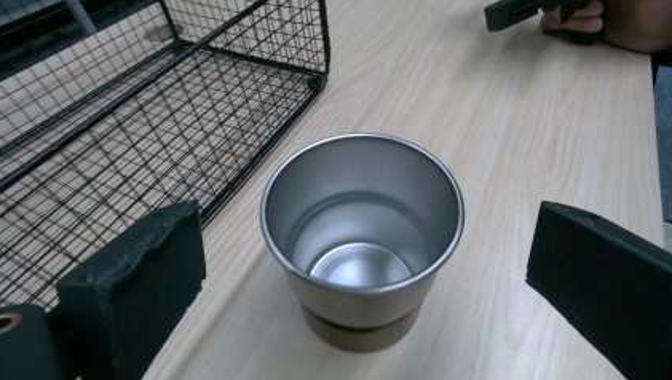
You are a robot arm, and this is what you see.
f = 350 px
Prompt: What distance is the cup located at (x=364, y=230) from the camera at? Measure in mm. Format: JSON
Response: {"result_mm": 205}

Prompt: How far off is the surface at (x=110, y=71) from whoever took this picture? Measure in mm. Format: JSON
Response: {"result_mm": 380}

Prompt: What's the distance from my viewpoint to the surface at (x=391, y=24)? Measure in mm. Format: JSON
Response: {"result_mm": 413}

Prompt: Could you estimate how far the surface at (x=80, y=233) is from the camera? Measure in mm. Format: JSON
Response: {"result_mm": 234}

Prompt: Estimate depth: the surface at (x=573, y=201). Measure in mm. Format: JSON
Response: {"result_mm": 233}

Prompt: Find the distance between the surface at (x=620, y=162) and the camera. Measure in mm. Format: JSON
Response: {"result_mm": 253}

